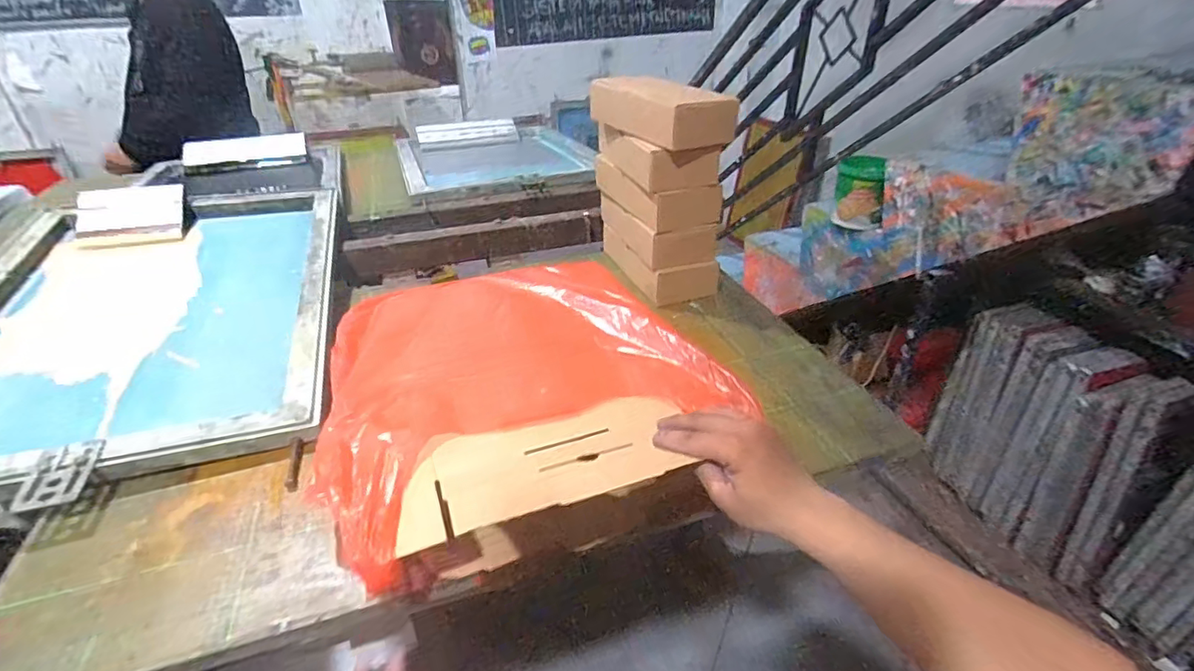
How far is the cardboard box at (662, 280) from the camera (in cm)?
93.6
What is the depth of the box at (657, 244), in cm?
91.6
